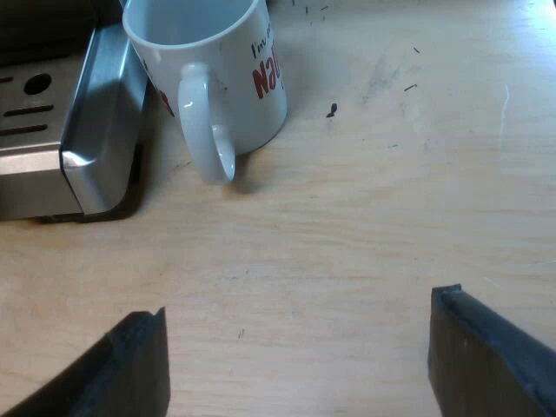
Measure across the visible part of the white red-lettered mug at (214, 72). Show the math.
Physical size ≈ 7.6 cm
Edge pixels: (163, 98), (275, 42)
Size in the image = √((275 - 163)² + (98 - 42)²) = 125 px
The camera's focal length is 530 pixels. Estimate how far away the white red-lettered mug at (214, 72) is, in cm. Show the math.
Distance = focal length · physical size / size in the image = 530 · 7.6 / 125 = 32.2 cm
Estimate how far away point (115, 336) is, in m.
0.10
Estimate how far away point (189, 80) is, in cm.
28.7
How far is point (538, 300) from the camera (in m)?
0.28
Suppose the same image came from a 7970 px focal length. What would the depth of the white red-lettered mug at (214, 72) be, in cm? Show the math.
Distance = focal length · physical size / size in the image = 7970 · 7.6 / 125 = 484.6 cm
